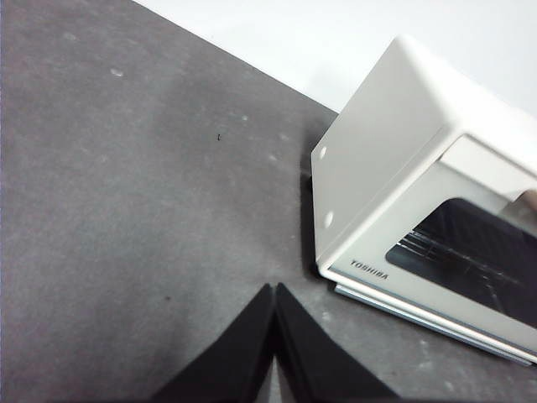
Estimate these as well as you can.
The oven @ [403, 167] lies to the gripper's right.
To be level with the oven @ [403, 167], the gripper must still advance 18.0cm.
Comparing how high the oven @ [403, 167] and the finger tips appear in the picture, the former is higher.
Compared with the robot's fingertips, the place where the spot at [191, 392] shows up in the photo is lower.
